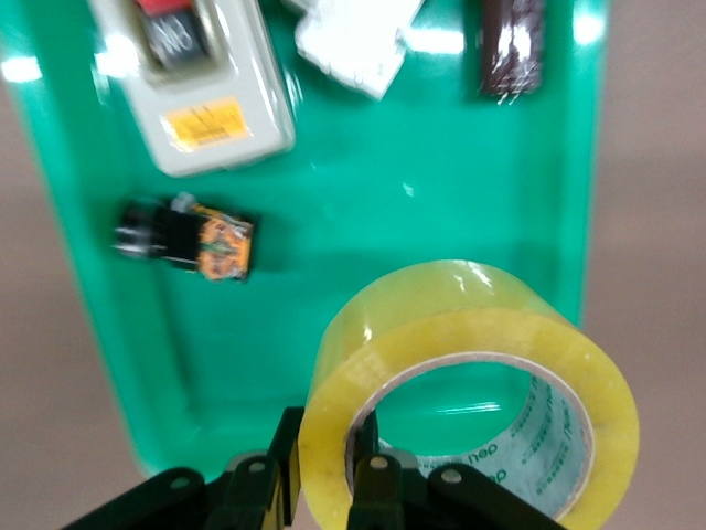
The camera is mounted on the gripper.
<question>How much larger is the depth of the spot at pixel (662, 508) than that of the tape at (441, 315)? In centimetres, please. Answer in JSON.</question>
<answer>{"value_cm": 19.5}</answer>
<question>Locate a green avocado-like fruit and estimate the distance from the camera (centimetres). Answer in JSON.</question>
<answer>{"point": null, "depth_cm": null}</answer>
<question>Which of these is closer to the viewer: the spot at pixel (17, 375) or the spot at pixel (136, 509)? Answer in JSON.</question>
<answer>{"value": "spot at pixel (136, 509)"}</answer>
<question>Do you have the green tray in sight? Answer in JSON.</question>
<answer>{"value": true}</answer>
